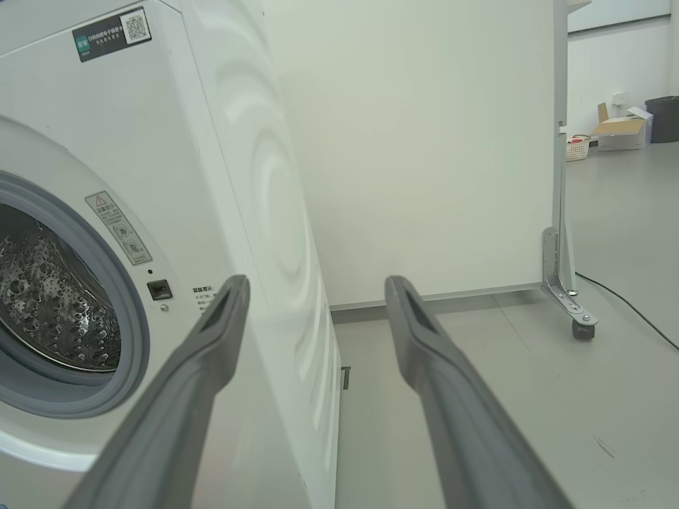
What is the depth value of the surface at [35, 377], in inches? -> It's 16.9 inches away.
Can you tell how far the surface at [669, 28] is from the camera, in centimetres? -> Depth: 334.7 centimetres.
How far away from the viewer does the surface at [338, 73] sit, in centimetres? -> Maybe 82.9 centimetres.
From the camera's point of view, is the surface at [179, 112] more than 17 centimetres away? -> Yep.
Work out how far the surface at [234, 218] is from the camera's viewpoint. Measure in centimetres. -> 32.2 centimetres, roughly.
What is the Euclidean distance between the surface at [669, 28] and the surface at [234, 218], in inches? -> Roughly 186.0 inches in a straight line.
